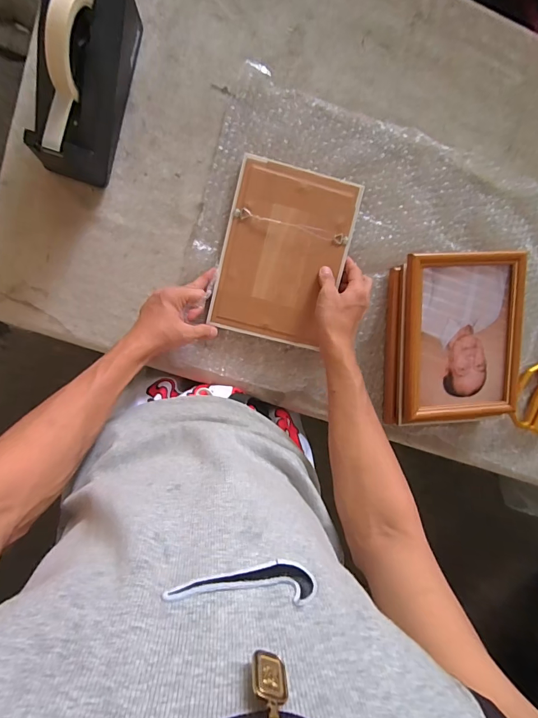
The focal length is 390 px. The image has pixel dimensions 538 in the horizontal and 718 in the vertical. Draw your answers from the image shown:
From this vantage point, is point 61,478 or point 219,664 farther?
point 61,478

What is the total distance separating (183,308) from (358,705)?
16.25 inches

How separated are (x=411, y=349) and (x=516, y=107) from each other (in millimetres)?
369

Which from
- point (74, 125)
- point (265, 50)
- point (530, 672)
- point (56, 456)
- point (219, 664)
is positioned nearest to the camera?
point (219, 664)

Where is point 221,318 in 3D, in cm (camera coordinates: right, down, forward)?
(-6.6, -5.6, 53.7)

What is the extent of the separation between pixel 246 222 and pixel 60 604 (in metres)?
0.458

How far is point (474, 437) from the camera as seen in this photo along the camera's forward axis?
2.034 feet

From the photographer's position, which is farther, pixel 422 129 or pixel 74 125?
pixel 422 129

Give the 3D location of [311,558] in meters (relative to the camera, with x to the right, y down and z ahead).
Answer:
(0.025, 0.120, 0.233)

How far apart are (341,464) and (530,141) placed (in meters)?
0.529

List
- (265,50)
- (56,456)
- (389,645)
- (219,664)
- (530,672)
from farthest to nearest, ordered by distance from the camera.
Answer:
(530,672) → (265,50) → (56,456) → (389,645) → (219,664)

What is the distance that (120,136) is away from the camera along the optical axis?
0.497 m

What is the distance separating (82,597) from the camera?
0.573 feet

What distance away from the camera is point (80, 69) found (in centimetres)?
41.3

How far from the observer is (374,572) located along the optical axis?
34.4cm

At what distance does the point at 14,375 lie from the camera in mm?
1252

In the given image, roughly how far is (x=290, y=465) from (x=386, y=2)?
59.5cm

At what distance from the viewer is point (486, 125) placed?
21.36 inches

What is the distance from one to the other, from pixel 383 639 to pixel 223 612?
3.17 inches

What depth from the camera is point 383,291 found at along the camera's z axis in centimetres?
56.2

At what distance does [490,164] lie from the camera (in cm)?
54.7

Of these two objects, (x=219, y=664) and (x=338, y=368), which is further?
(x=338, y=368)

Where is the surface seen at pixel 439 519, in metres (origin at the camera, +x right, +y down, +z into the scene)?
(0.852, 0.804, 1.940)
